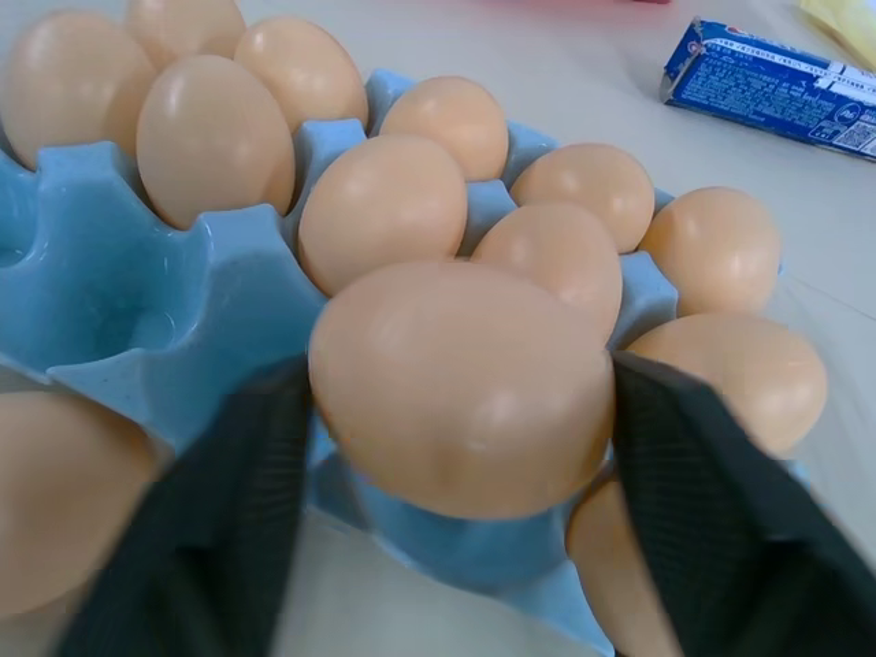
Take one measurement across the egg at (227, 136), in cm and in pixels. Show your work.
Physical span ≈ 3.8 cm
Edges: (139, 149), (287, 128)
Span in the image = √((287 - 139)² + (149 - 128)²) = 149 px
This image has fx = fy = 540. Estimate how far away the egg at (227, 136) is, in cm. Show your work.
Distance = focal length × physical span / span in the image = 540 × 3.8 / 149 = 13.8 cm
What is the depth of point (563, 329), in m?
0.089
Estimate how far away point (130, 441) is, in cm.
10.6
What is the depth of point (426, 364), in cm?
8.1
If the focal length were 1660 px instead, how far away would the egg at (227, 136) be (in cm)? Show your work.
Distance = focal length × physical span / span in the image = 1660 × 3.8 / 149 = 42.3 cm
